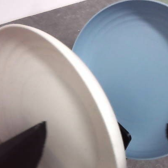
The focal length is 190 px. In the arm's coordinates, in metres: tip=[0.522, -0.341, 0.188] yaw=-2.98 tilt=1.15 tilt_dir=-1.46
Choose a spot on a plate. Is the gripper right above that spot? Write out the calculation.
Plate: at (33, 92)
Spot straight below the gripper: (107, 126)
Gap right in the image ~ -0.071 m
Gap up in the image ~ 0.057 m
Image right, in the arm's axes = (cos(yaw), sin(yaw)) = (cos(-2.98), sin(-2.98)) = (-0.987, -0.161)
Image up, in the arm's axes = (-sin(yaw), cos(yaw)) = (0.161, -0.987)
Move = gap right * image right + gap up * image up = -0.071 * (-0.987, -0.161) + 0.057 * (0.161, -0.987) = (0.079, -0.045) m
Goal = tip + move = (0.522, -0.341) + (0.079, -0.045) = (0.601, -0.386) m
Distance to move = sqrt(0.079**2 + (-0.045)**2) = 0.091 m
Lined up (within 0.02 m)? 0.091 >= 0.02, so no
